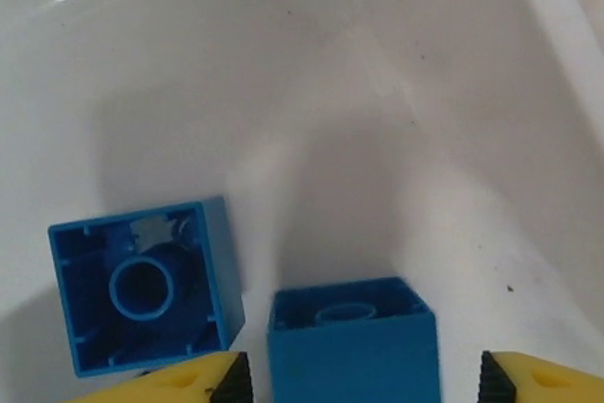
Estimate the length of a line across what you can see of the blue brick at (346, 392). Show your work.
Actual size ≈ 3.1 cm
Edge pixels: (274, 397), (440, 386)
Size in pixels = √((440 - 274)² + (397 - 386)²) = 166 px
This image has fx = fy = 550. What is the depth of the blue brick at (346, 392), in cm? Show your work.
Distance from the camera = focal length · actual size / size in pixels = 550 · 3.1 / 166 = 10.3 cm
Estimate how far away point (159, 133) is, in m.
0.133
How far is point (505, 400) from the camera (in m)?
0.080
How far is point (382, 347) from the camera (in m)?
0.103
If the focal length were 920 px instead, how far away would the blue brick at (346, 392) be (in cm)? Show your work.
Distance from the camera = focal length · actual size / size in pixels = 920 · 3.1 / 166 = 17.2 cm
